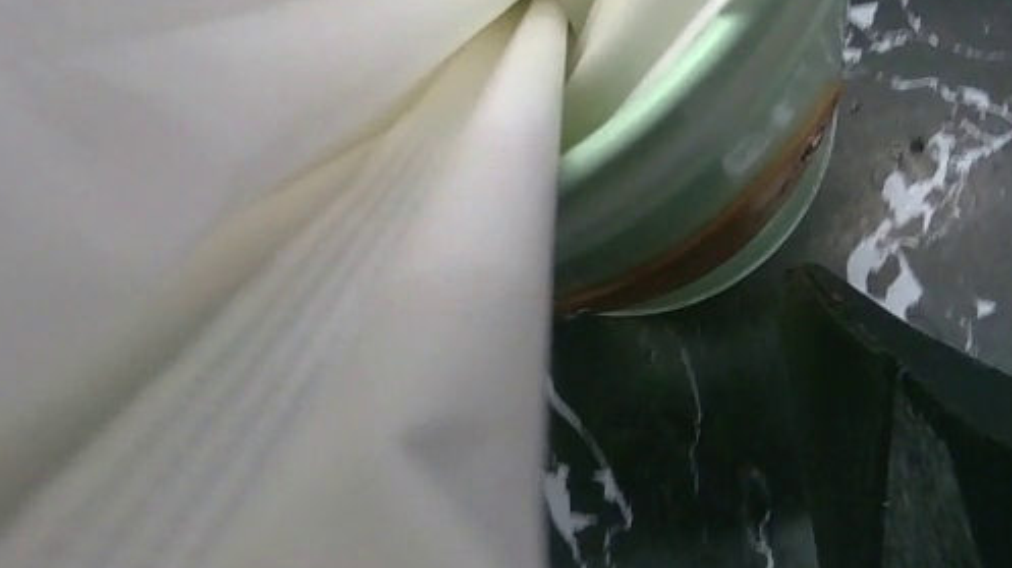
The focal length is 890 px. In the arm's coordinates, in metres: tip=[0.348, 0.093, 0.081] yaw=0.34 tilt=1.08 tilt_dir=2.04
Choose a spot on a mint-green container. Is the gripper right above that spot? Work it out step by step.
Mint-green container: at (693, 178)
Spot straight below the gripper: (574, 282)
Gap right in the image: about 0.023 m
Gap up in the image: about 0.013 m
Image right, in the arm's axes = (cos(yaw), sin(yaw)) = (cos(0.34), sin(0.34)) = (0.943, 0.333)
Image up, in the arm's axes = (-sin(yaw), cos(yaw)) = (-0.333, 0.943)
Move = gap right * image right + gap up * image up = 0.023 * (0.943, 0.333) + 0.013 * (-0.333, 0.943) = (0.017, 0.020) m
Goal = tip + move = (0.348, 0.093) + (0.017, 0.020) = (0.365, 0.113) m
Length of the move = sqrt(0.017^2 + 0.020^2) = 0.026 m
Lined up (within 0.02 m)? 0.026 >= 0.02, so no
